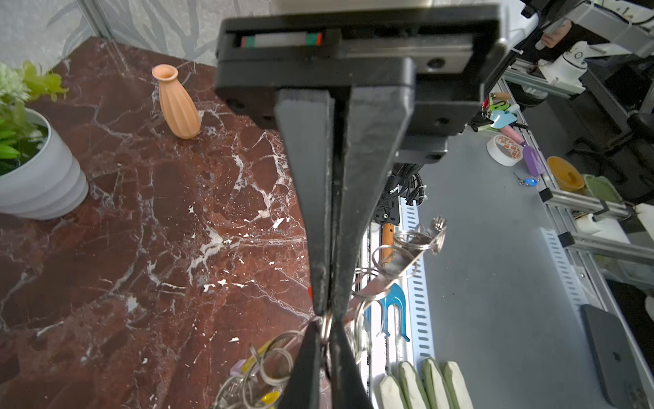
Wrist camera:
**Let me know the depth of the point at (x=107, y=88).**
51.7 centimeters

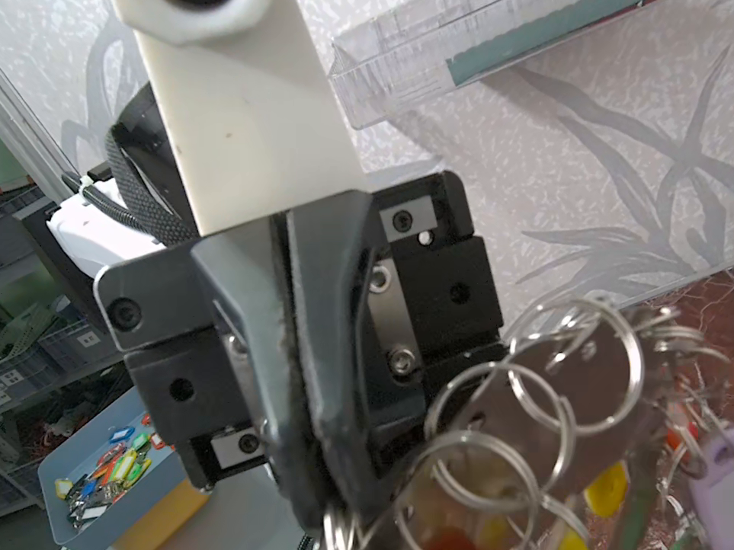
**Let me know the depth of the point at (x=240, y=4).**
12.2 centimeters

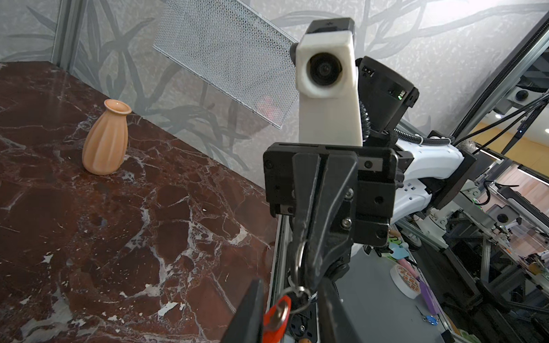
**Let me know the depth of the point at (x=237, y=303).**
39.9 centimeters

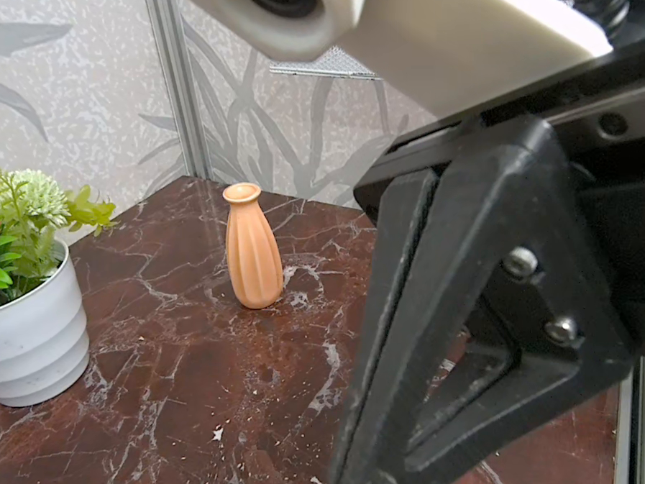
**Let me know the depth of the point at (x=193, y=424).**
42.8 centimeters

